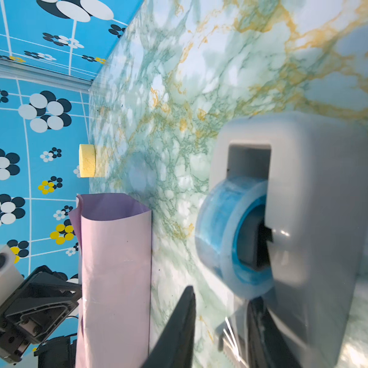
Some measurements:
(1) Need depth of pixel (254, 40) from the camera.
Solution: Its depth is about 0.13m.
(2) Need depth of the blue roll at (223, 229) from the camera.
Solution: Its depth is about 0.07m.
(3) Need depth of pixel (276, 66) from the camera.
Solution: Its depth is about 0.12m.
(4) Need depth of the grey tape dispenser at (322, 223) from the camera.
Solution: Its depth is about 0.06m.
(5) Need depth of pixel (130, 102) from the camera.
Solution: Its depth is about 0.38m.
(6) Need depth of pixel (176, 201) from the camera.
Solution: Its depth is about 0.24m.
